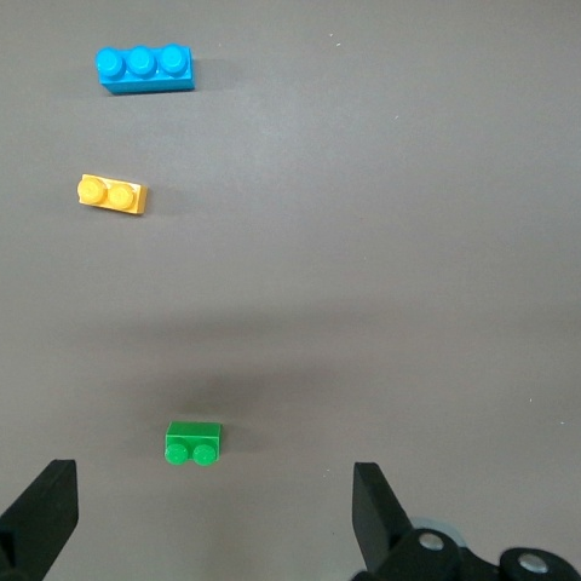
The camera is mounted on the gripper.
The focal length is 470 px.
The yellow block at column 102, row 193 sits 18.9 inches from the camera.
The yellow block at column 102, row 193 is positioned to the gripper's left.
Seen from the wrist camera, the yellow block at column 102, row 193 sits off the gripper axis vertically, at 5.5 inches up.
